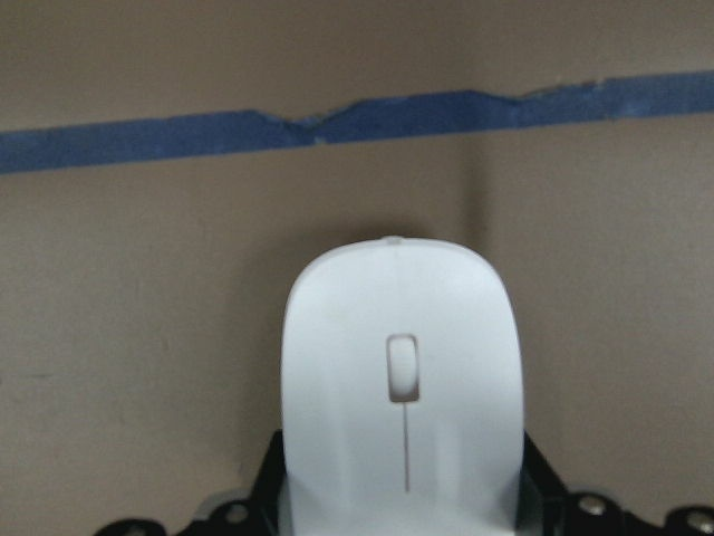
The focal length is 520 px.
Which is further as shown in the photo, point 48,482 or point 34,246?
point 48,482

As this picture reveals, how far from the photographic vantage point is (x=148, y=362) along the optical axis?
0.489ft

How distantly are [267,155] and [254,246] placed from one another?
0.96 inches

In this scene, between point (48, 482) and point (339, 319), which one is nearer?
point (339, 319)

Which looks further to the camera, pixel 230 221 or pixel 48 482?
pixel 48 482

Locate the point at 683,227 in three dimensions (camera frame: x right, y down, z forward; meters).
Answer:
(0.089, -0.011, 0.143)

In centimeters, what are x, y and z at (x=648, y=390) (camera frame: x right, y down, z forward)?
(8.8, 3.7, 15.7)

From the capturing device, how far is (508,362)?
0.413 ft

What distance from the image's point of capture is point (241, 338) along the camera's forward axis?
0.148 meters

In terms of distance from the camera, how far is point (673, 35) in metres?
0.128

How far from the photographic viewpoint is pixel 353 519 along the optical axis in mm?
127

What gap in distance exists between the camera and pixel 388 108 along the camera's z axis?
13.1cm

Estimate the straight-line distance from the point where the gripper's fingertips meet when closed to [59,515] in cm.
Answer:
10.9

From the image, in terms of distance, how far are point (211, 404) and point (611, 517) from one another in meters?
0.107

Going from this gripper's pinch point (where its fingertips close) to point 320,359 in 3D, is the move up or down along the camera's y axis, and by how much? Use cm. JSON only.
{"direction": "up", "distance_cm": 3.6}

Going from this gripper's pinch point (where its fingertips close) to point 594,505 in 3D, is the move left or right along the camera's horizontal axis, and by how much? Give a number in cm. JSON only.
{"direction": "right", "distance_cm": 3.7}

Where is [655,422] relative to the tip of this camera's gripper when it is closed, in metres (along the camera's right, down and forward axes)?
(0.080, -0.010, 0.000)

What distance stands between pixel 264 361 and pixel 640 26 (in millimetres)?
132

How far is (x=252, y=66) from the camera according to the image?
0.419 ft

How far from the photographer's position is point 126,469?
0.159 metres

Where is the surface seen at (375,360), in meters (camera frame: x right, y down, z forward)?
(0.004, 0.022, 0.124)

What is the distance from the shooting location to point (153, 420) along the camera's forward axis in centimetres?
15.4

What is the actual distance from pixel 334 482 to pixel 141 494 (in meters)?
0.074

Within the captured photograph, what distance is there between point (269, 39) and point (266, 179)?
3.4 centimetres

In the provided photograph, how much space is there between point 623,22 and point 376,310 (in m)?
0.093
